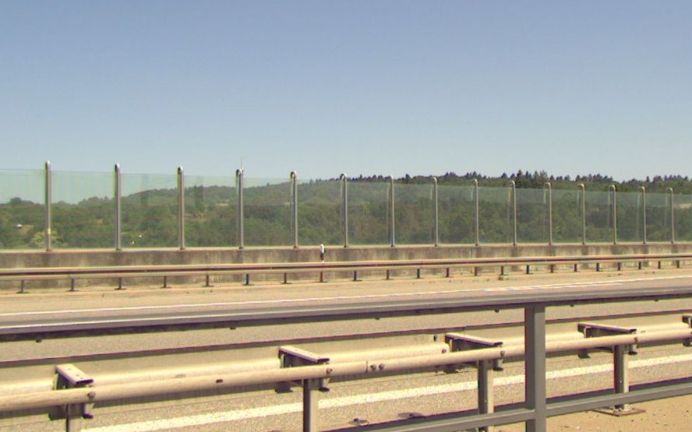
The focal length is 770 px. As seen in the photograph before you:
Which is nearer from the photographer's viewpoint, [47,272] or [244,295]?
[244,295]

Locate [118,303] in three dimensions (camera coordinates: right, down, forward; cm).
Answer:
(-497, 183, 1665)

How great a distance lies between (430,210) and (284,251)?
6.39 m

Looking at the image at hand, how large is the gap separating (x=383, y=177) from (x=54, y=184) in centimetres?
1169

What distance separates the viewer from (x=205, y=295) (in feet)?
62.7

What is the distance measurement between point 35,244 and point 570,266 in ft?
65.3

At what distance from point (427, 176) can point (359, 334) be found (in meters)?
18.8

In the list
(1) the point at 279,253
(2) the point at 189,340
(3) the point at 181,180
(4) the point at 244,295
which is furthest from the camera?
(1) the point at 279,253

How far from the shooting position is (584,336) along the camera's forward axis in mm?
5524

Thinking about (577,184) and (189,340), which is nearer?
(189,340)

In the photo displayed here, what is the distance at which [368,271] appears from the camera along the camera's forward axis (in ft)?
90.0

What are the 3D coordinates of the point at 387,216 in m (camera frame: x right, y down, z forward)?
(1.52, 0.01, 28.41)

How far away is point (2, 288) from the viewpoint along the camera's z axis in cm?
2011

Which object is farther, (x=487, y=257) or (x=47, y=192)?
(x=487, y=257)

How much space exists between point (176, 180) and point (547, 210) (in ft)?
52.7

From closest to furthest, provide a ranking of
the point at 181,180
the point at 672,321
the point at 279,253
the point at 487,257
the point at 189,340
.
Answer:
the point at 672,321 < the point at 189,340 < the point at 181,180 < the point at 279,253 < the point at 487,257

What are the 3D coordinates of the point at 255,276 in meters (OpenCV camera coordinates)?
(-2.92, 1.88, 24.79)

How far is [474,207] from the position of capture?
3027 centimetres

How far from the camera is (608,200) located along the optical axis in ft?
113

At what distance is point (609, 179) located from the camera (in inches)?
1358

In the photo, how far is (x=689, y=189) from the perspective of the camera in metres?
37.7

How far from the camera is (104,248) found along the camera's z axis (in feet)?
74.5

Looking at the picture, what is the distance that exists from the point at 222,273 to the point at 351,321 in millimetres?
12662
